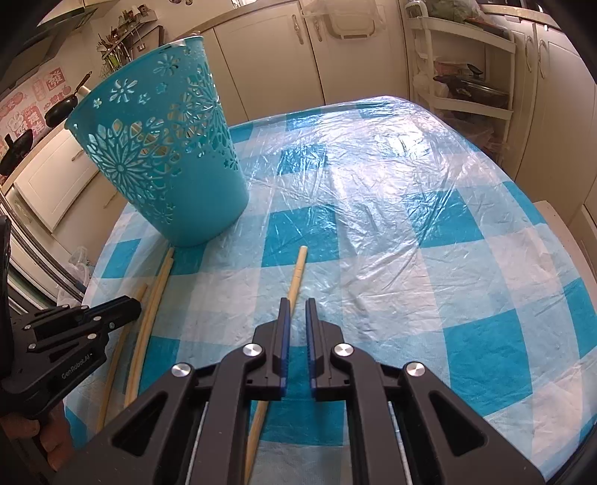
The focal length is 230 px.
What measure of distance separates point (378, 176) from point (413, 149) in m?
0.07

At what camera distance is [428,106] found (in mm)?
571

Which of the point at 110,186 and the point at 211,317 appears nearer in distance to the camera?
the point at 211,317

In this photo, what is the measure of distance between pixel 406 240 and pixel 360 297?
0.05 metres

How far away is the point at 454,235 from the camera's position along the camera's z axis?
0.14m

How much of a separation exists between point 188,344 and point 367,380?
0.411 ft

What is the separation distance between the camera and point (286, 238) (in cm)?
17.5

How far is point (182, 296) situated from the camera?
0.537 feet

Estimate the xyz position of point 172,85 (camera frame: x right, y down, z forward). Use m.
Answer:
(-0.078, -0.102, 0.098)

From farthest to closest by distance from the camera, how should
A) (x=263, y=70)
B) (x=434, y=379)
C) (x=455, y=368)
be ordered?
(x=263, y=70), (x=455, y=368), (x=434, y=379)

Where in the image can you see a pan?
[470,86]

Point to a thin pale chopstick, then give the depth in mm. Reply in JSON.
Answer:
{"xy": [297, 274], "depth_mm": 151}

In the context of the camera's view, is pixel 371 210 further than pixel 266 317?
Yes

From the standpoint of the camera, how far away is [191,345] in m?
0.14

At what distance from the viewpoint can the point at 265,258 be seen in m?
0.17

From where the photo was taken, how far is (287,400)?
10.3cm

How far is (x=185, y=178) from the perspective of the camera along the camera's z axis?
0.476ft

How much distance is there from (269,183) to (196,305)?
0.14m

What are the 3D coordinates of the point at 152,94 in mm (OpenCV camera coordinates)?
(-87, -93, 92)
